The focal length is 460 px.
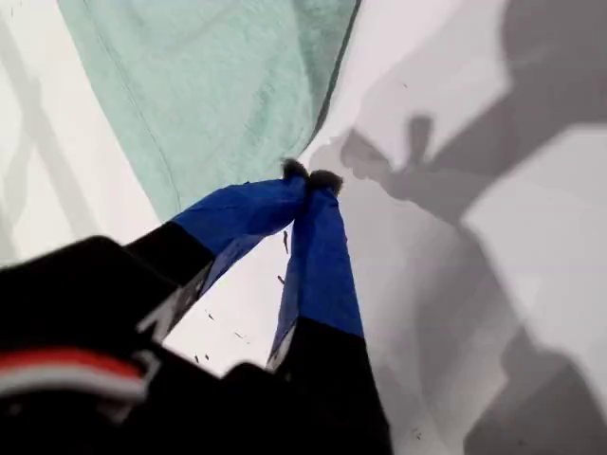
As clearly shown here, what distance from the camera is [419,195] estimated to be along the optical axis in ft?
0.514

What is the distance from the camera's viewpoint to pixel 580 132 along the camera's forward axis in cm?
12.1

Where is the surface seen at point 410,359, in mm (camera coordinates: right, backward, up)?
(43, -185, -52)

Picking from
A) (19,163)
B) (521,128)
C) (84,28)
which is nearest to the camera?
(521,128)

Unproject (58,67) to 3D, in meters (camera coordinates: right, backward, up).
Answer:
(-0.148, -0.288, 0.098)

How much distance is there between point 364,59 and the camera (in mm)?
152

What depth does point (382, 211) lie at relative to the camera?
16.8 cm

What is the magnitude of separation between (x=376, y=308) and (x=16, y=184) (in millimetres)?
349

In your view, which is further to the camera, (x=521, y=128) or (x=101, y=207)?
(x=101, y=207)

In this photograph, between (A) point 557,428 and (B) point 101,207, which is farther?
(B) point 101,207

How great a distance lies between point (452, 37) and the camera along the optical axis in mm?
132

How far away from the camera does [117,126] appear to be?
26.2 cm

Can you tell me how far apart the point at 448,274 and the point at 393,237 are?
2.3 cm

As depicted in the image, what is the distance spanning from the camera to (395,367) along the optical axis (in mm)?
191

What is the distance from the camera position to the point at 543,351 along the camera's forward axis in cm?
14.9

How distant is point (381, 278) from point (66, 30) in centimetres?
22.7

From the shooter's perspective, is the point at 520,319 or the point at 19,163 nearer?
the point at 520,319

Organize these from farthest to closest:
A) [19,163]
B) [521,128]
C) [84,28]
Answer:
[19,163], [84,28], [521,128]

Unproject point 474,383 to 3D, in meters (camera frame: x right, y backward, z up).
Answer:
(0.063, -0.170, -0.056)

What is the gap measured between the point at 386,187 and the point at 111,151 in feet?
0.606

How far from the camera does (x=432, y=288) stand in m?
0.166

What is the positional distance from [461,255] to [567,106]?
0.181 ft

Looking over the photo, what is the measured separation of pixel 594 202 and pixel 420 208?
5.0 centimetres
